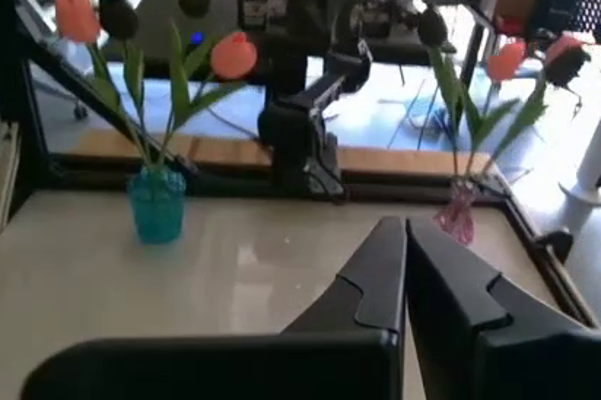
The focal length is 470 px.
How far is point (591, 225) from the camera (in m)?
2.32
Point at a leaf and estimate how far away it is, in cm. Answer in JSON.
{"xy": [223, 89], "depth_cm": 49.4}
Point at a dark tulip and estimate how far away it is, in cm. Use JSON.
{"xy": [117, 13], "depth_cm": 42.5}
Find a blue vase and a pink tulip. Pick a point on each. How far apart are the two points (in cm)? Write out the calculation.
Blue vase: at (156, 186), depth ≈ 59.6 cm
Pink tulip: at (234, 54), depth ≈ 45.2 cm
Difference across the image ≈ 19.4 cm
Depth difference = 59.6 - 45.2 = 14.4 cm
Straight-line distance = √(difference across the image² + depth difference²) = √(19.4² + 14.4²) = 24.2 cm
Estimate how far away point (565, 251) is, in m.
0.72
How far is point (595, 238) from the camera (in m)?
2.23
